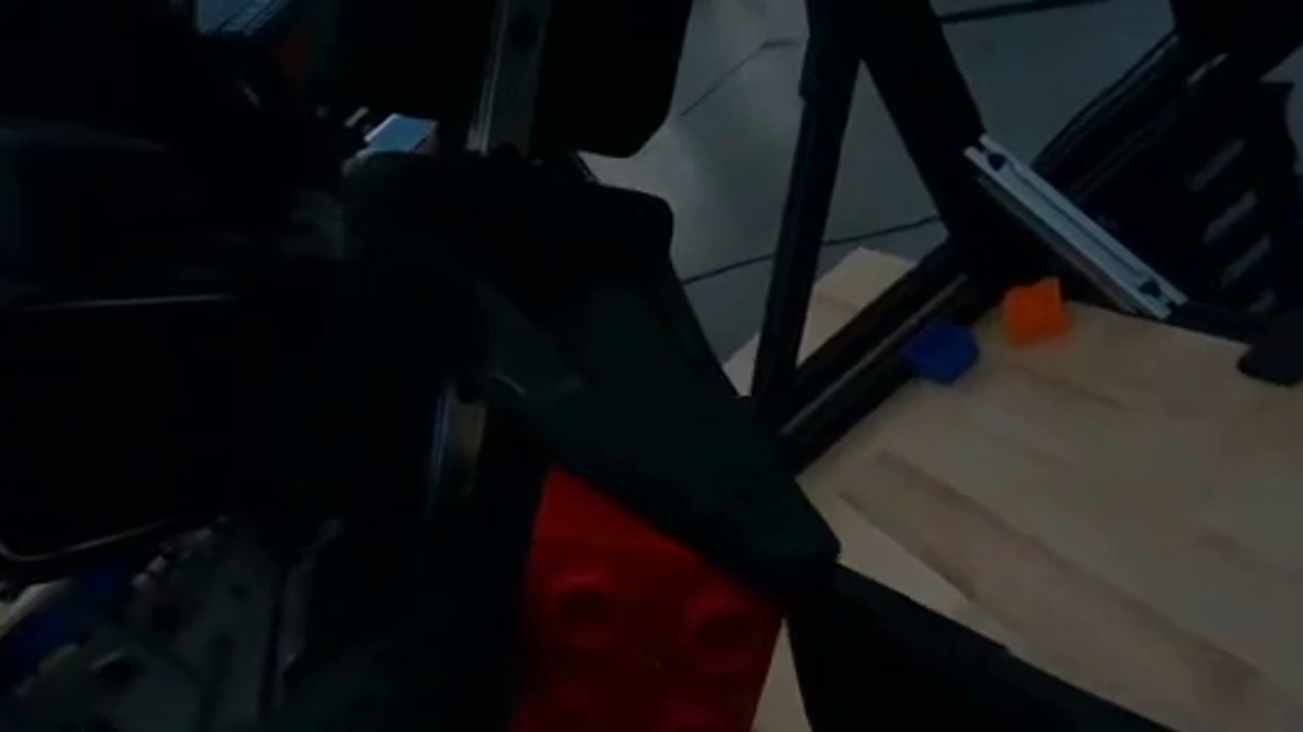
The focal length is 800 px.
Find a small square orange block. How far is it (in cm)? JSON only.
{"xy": [1034, 305], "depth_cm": 50.6}
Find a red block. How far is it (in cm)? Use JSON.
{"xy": [651, 634], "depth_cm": 9.7}
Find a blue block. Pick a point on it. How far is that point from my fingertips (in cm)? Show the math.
Where the fingertips would meet: pixel (673, 592), depth ≈ 11.0 cm
Blue block: pixel (943, 349), depth ≈ 53.4 cm
Ahead = object depth − fingertip depth = 53.4 − 11.0 = 42.4 cm
Right of the fingertips ≈ 22.0 cm
Down from the fingertips ≈ -8.8 cm
Straight-line distance = √(ahead² + right² + down²) = √(42.4² + 22.0² + (-8.8)²) = 48.6 cm
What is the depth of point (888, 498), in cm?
49.0
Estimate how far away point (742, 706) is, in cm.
10.1
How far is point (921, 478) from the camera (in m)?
0.486
